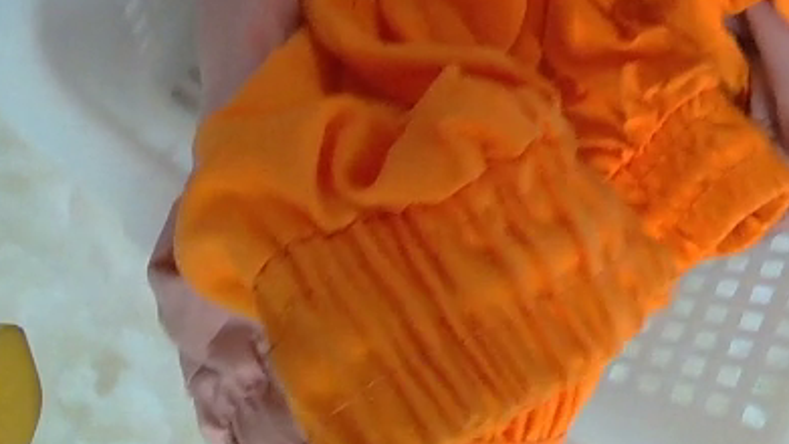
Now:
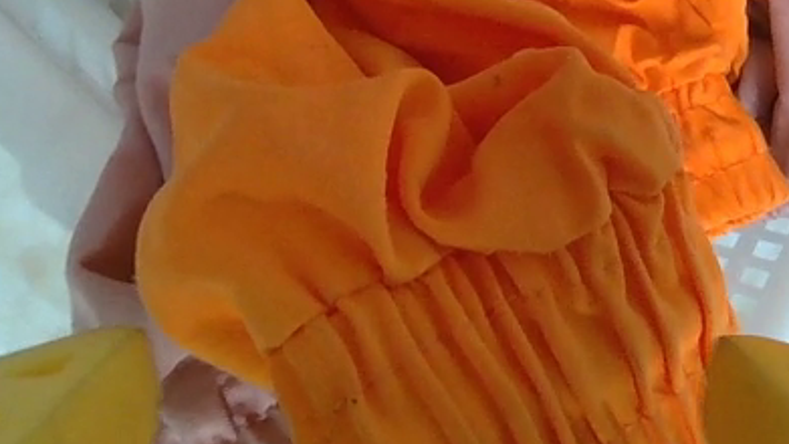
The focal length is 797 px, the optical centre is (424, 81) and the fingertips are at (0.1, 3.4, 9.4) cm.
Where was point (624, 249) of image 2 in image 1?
[502, 198]
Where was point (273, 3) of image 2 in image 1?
[272, 77]
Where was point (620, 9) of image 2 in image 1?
[623, 49]
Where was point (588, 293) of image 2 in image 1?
[474, 232]
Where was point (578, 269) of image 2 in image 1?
[466, 215]
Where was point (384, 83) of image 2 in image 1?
[318, 108]
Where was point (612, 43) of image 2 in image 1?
[618, 79]
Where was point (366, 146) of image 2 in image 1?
[305, 149]
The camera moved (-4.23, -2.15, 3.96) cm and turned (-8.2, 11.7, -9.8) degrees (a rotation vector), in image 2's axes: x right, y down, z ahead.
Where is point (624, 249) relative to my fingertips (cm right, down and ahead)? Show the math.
In image 1: (502, 198)
Lens distortion: small
With the camera's turn undone = (502, 198) rotated by (8.2, -11.7, 9.8) degrees = (328, 81)
Disparity in x = 328 − 624 = -296 px
Pixels from centre = 328 − 424 = -96 px
Depth = (focal length × move right − pixels from centre × move ahead) / disparity = (797 × (-4.23) − (-96) × 3.96) / (-296) = (-3371.31 − (-380.16)) / (-296) = -2991.15 / (-296) = 10.1 cm
Right of the camera = (x − centre x) × depth / focal length = (624 − 424) × 10.1 / 797 = 2.5 cm
Down from the camera = (y − centre y) × depth / focal length = (249 − 81) × 10.1 / 797 = 2.1 cm
From the fingertips = (right, down, depth) − fingertips = (2.5, 2.1, 10.1) − (0.1, 3.4, 9.4) = (2.4, -1.3, 0.7) cm
Between the fingers? maybe
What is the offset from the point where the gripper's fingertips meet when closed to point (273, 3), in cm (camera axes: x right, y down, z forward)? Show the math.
In image 1: (272, 77)
Lens distortion: small
With the camera's turn undone = (272, 77) rotated by (8.2, -11.7, 9.8) degrees = (104, -84)
Disparity in x = 104 − 273 = -169 px
Pixels from centre = 104 − 424 = -320 px
Depth = (focal length × move right − pixels from centre × move ahead) / disparity = (797 × (-4.23) − (-320) × 3.96) / (-169) = (-3371.31 − (-1267.2)) / (-169) = -2104.11 / (-169) = 12.5 cm
Right of the camera = (x − centre x) × depth / focal length = (273 − 424) × 12.5 / 797 = -2.4 cm
Down from the camera = (y − centre y) × depth / focal length = (3 − 81) × 12.5 / 797 = -1.2 cm
From the fingertips = (right, down, depth) − fingertips = (-2.4, -1.2, 12.5) − (0.1, 3.4, 9.4) = (-2.5, -4.6, 3.1) cm
Between the fingers? no
